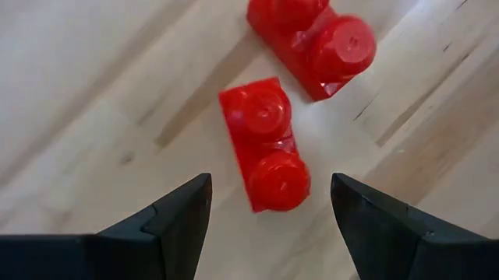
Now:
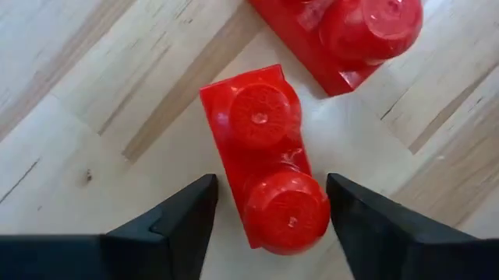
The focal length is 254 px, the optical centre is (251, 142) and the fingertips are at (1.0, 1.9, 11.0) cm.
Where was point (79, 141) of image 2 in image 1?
[123, 130]
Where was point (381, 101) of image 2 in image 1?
[354, 106]
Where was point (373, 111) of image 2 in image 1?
[348, 113]
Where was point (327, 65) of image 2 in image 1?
[312, 78]
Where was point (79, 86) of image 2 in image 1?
[125, 91]
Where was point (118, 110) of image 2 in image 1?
[154, 108]
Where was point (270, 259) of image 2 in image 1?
[266, 217]
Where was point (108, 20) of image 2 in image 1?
[149, 43]
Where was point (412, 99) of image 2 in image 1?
[378, 106]
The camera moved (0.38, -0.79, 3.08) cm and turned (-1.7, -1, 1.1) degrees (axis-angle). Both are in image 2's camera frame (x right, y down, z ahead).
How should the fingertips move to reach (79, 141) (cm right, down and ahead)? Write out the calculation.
In image 1: (123, 130)
Lens distortion: small
With the camera's turn undone = (123, 130) rotated by (1.7, 1, -1.1) degrees = (128, 125)
Shift in x = 128 - 79 = 49 px
Pixels from centre = 128 - 251 = -123 px
Depth = (focal length * move right - pixels from centre * move ahead) / shift = (254 * 0.38 - (-123) * 3.08) / 49 = (96.52 - (-378.84)) / 49 = 475.36 / 49 = 9.7 cm
Right of the camera = (x - centre x) * depth / focal length = (79 - 251) * 9.7 / 254 = -6.6 cm
Down from the camera = (y - centre y) * depth / focal length = (141 - 142) * 9.7 / 254 = 0.0 cm
Offset = (right, down, depth) - fingertips = (-6.6, 0.0, 9.7) - (1.0, 1.9, 11.0) = (-7.6, -1.9, -1.3) cm
Between the fingers? no
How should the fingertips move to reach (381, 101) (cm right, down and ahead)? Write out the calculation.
In image 1: (354, 106)
Lens distortion: small
With the camera's turn undone = (354, 106) rotated by (1.7, 1, -1.1) degrees = (359, 96)
Shift in x = 359 - 381 = -22 px
Pixels from centre = 359 - 251 = 108 px
Depth = (focal length * move right - pixels from centre * move ahead) / shift = (254 * 0.38 - 108 * 3.08) / (-22) = (96.52 - 332.64) / (-22) = -236.12 / (-22) = 10.7 cm
Right of the camera = (x - centre x) * depth / focal length = (381 - 251) * 10.7 / 254 = 5.5 cm
Down from the camera = (y - centre y) * depth / focal length = (101 - 142) * 10.7 / 254 = -1.7 cm
Offset = (right, down, depth) - fingertips = (5.5, -1.7, 10.7) - (1.0, 1.9, 11.0) = (4.5, -3.6, -0.3) cm
Between the fingers? no
